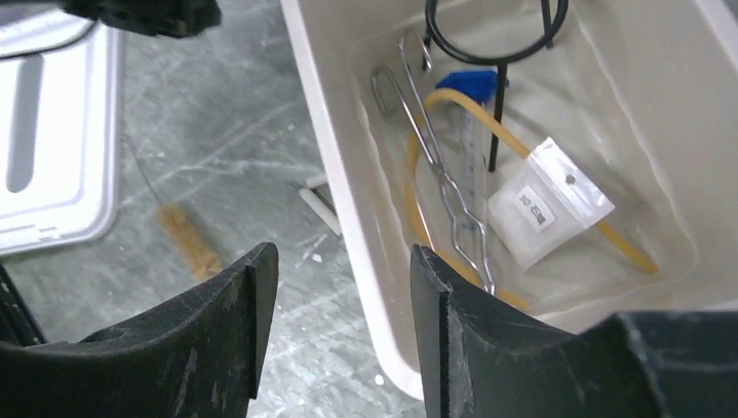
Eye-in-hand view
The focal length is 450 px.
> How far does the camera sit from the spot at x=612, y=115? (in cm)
33.3 centimetres from the camera.
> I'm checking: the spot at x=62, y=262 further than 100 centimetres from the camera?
no
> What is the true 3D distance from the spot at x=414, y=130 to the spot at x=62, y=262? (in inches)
15.2 inches
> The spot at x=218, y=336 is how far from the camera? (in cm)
I'd say 8.9 centimetres.
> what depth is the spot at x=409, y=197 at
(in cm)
Roughly 38.1 centimetres from the viewpoint.
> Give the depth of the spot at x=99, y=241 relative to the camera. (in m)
The camera is 0.450 metres from the spot at x=99, y=241.
